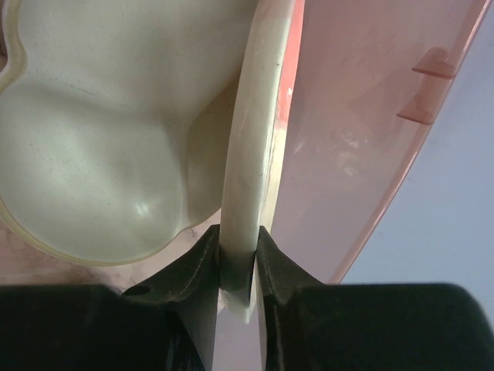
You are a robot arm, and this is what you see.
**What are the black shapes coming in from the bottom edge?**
The gripper's fingers

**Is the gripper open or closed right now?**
Closed, holding something

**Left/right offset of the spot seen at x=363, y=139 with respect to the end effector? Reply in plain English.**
Maybe 110 mm right.

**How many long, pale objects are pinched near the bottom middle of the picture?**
There is one.

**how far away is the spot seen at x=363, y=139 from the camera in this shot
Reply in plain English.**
Estimated at 272 mm.

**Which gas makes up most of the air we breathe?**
Nitrogen

